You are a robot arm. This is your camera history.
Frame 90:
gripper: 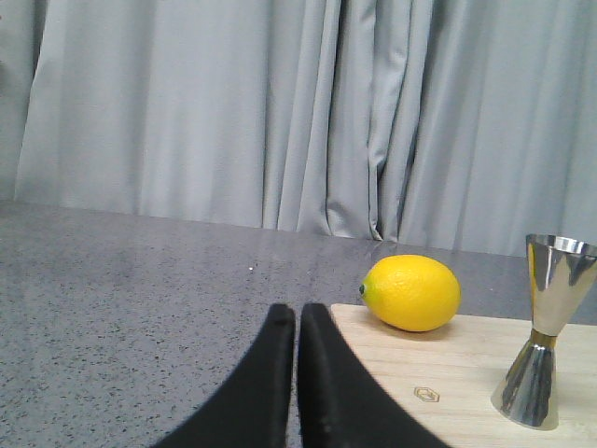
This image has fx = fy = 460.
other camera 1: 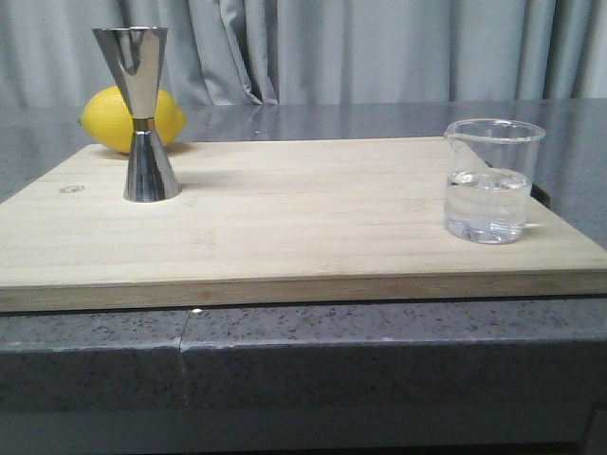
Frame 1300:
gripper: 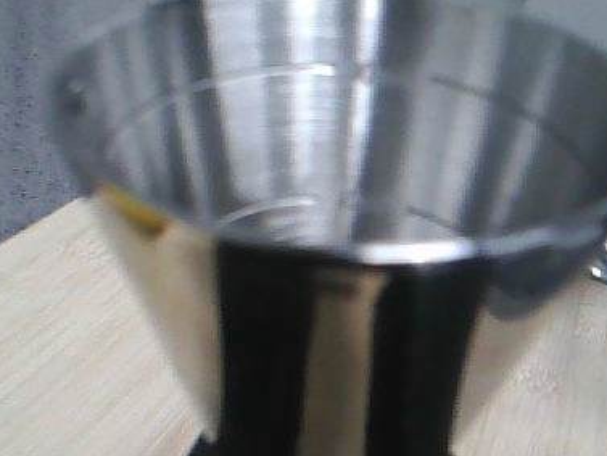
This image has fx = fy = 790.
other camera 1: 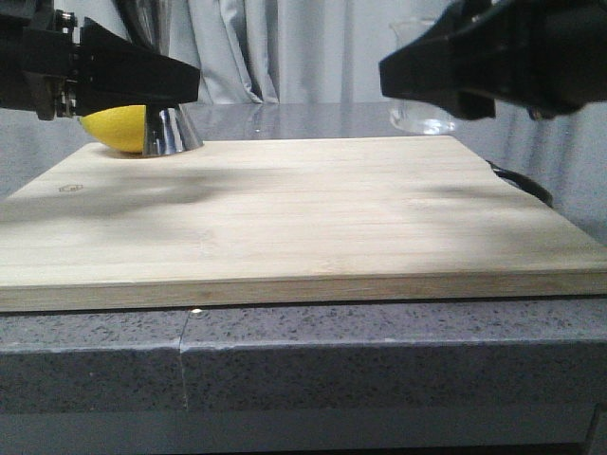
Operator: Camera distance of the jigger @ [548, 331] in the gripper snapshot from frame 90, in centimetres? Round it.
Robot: 29
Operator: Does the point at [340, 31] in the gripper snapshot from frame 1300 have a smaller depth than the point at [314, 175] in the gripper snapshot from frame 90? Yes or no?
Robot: Yes
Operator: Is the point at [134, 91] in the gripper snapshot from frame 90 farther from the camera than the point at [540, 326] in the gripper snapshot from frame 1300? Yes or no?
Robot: Yes
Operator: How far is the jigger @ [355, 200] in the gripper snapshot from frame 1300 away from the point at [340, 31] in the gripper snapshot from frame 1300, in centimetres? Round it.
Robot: 2
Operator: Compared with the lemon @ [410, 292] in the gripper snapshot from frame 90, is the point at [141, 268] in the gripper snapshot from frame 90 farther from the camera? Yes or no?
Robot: Yes
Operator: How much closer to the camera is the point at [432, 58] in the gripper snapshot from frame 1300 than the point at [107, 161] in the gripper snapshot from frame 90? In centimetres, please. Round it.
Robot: 62
